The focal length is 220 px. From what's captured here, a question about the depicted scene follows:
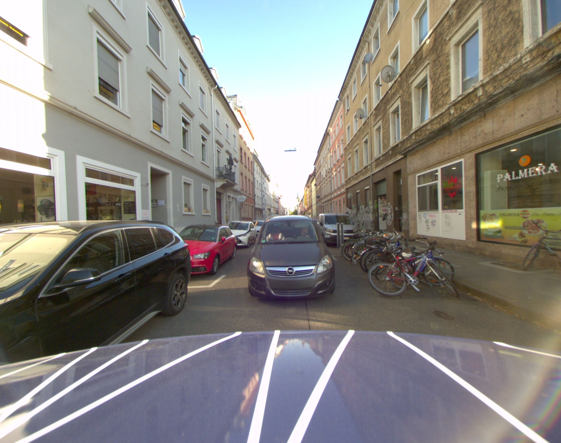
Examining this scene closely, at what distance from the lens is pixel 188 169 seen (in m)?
12.4

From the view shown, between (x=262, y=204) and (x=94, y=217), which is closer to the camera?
(x=94, y=217)

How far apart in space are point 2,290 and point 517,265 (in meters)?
10.0

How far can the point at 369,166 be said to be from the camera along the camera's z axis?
1662 cm

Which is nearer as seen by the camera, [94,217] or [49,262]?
[49,262]

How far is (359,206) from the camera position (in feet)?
66.6

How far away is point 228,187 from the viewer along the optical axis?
1934 cm

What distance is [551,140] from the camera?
510 cm

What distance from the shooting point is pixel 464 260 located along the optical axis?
7.13 m

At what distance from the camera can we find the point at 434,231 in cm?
914

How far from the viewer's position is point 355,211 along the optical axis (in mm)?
21148

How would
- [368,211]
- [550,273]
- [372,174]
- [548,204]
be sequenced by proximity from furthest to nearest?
[368,211] → [372,174] → [548,204] → [550,273]

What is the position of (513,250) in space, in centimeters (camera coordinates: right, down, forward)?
(618, 76, 590)

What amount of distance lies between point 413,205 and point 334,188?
2097cm

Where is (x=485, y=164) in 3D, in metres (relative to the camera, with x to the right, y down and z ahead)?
(6.36, -1.78, 6.88)

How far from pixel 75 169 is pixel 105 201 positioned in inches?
138

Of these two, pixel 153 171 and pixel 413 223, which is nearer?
pixel 153 171

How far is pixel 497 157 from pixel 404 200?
5137 millimetres

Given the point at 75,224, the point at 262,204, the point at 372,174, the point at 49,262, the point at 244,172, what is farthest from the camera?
the point at 262,204

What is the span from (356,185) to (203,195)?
44.6ft

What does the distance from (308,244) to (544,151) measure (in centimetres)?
687

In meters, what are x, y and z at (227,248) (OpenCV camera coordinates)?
(-1.85, 0.95, 7.60)

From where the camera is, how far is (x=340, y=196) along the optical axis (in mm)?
27208
